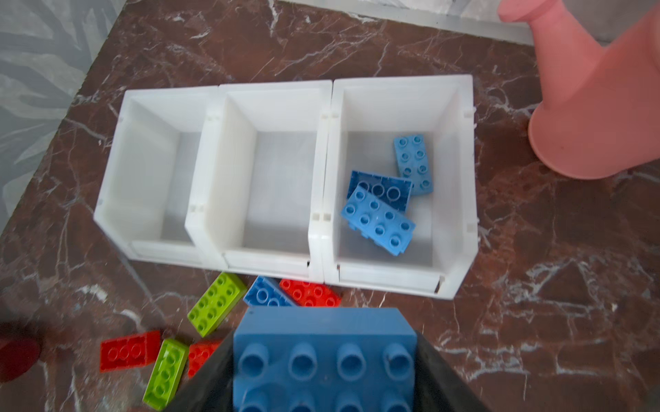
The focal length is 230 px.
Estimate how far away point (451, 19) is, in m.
0.314
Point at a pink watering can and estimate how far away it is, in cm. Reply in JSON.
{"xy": [594, 123], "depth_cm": 19.0}
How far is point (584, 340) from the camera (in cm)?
21.5
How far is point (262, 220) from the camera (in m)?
0.289
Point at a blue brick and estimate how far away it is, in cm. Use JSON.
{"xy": [409, 146], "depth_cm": 26.2}
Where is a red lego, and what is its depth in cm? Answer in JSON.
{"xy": [127, 352], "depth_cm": 27.3}
